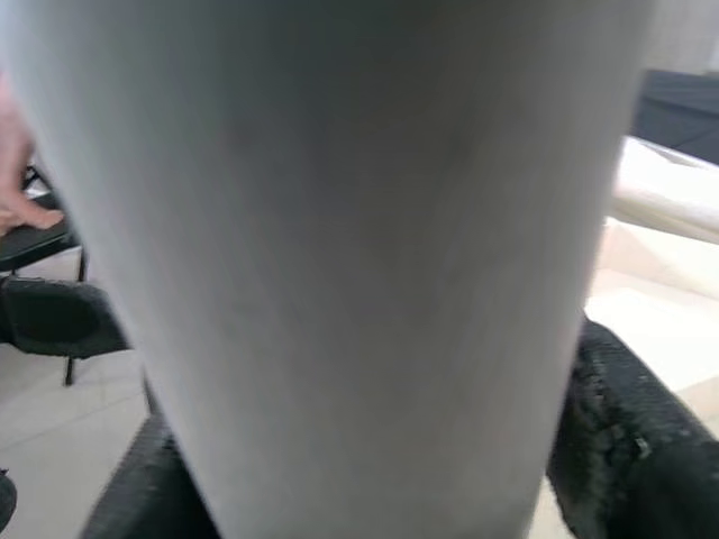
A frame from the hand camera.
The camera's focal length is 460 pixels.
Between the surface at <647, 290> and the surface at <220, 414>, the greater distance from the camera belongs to the surface at <647, 290>.
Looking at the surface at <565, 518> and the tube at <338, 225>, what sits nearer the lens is the tube at <338, 225>.
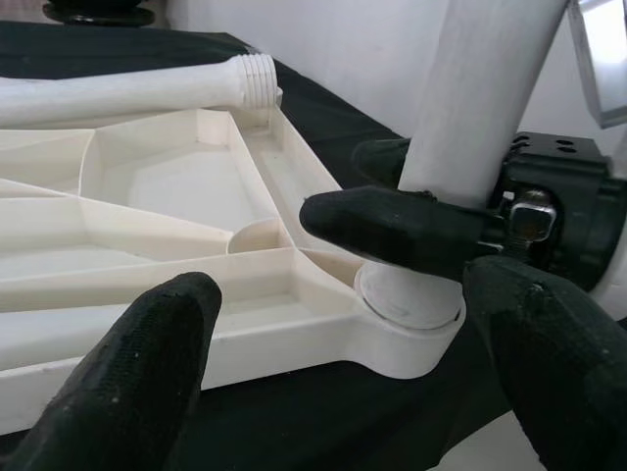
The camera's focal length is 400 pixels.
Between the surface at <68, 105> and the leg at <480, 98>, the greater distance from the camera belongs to the surface at <68, 105>.
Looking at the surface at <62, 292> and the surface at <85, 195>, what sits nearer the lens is the surface at <62, 292>.
